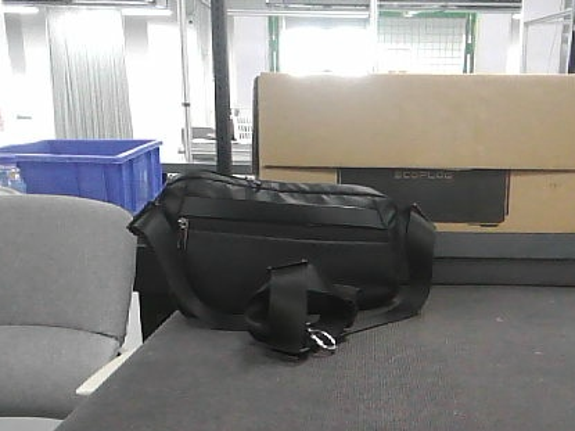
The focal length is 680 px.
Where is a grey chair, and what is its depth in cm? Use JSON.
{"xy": [20, 297], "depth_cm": 121.7}
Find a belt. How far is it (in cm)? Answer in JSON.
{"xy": [288, 308], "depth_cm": 67.0}
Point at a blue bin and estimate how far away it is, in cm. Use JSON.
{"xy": [56, 169], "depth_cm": 148.5}
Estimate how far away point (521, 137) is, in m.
0.929
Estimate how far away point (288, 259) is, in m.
0.796
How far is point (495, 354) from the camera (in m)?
0.697
